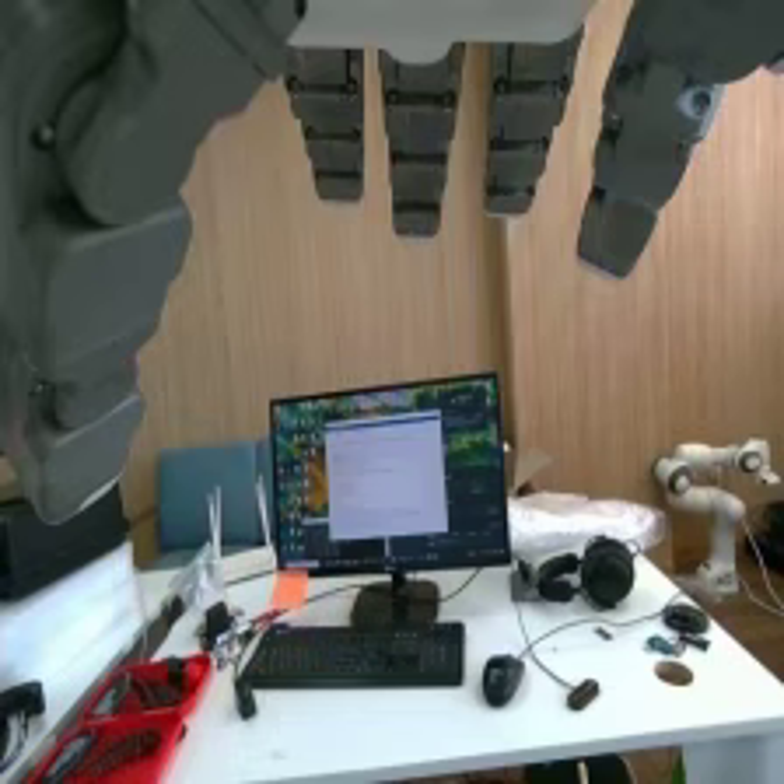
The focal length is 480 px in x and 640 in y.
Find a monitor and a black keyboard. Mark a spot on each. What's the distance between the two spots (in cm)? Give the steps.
Monitor: at (386, 470), depth ≈ 110.6 cm
Black keyboard: at (355, 656), depth ≈ 96.0 cm
Offset in the image plane ≈ 27.0 cm
Depth offset = 110.6 − 96.0 = 14.6 cm
Distance = √(offset in the image plane² + depth offset²) = √(27.0² + 14.6²) = 30.7 cm
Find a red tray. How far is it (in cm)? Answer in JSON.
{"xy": [131, 719], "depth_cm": 85.0}
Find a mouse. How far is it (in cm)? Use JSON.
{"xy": [502, 680], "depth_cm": 82.3}
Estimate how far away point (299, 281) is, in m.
2.85
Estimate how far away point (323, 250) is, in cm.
284.9
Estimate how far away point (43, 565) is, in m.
1.08
